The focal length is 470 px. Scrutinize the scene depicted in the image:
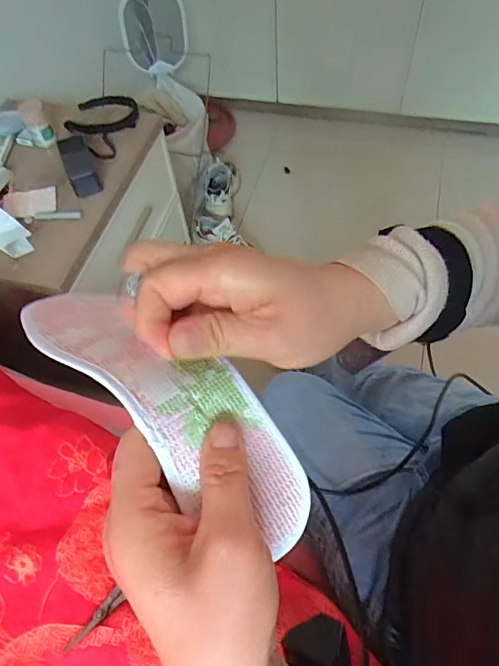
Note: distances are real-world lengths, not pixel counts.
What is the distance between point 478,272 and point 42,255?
0.760m

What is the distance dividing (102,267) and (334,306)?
95.2 centimetres

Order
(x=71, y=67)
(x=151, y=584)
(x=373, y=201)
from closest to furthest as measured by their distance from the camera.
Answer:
(x=151, y=584) < (x=71, y=67) < (x=373, y=201)

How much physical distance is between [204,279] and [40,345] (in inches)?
4.35

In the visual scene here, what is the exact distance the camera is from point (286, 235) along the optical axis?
1677mm

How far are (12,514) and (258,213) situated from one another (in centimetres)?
130.2

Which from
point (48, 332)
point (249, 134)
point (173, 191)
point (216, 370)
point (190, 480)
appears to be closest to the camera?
point (190, 480)

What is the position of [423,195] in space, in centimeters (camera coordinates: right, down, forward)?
(66.4, -52.5, 178.1)

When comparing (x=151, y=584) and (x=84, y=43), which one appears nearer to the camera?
(x=151, y=584)

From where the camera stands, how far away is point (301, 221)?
1679 mm

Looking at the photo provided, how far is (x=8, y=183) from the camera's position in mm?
891

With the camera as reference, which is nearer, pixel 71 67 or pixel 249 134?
pixel 71 67

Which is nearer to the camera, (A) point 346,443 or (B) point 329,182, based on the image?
(A) point 346,443

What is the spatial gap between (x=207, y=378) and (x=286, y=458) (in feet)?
0.193

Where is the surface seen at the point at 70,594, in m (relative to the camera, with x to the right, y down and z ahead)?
(-0.167, 0.244, 0.435)

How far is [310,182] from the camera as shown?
1631mm

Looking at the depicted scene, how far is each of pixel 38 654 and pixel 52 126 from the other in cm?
95.1

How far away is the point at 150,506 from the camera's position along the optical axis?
20.1cm

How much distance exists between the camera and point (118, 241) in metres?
1.105

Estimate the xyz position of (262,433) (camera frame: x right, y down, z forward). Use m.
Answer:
(0.007, 0.052, 0.243)

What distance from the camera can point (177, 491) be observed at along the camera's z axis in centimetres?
21.9

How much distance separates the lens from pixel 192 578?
0.183 meters

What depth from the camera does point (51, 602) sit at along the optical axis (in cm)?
43.3
